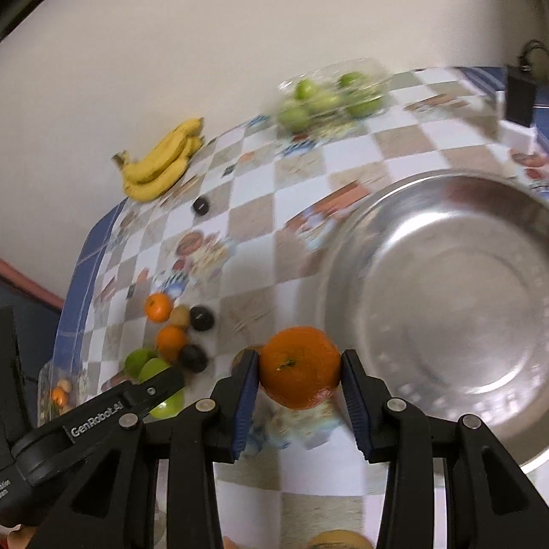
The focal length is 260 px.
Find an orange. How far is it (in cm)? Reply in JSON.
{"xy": [299, 362], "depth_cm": 10.9}
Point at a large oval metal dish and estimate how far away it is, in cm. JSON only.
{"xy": [463, 294], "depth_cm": 16.8}
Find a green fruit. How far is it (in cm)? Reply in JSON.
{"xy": [135, 361], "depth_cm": 24.1}
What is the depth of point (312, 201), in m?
0.263
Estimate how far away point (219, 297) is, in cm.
26.4
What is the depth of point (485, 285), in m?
0.163
